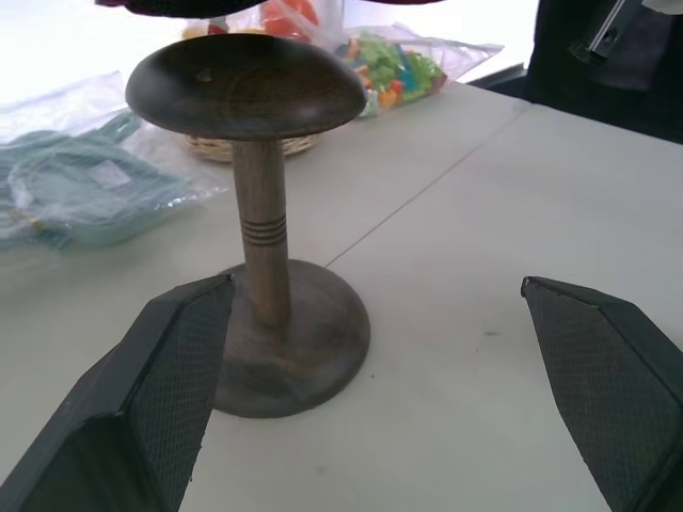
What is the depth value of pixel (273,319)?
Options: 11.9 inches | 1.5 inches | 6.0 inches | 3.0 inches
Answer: 11.9 inches
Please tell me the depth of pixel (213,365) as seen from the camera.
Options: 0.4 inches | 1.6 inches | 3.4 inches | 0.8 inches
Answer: 3.4 inches
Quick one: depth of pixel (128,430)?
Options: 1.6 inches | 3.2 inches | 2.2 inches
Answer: 2.2 inches
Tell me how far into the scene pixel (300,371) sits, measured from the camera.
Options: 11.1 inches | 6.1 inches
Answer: 11.1 inches
